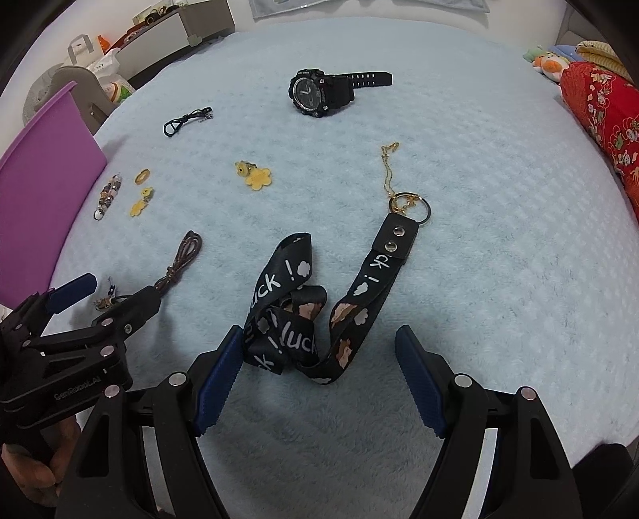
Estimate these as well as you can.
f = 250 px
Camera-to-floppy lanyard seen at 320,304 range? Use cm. 11.4 centimetres or so.
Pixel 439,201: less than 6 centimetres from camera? no
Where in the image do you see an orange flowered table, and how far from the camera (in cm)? No orange flowered table in view, so I can't say.
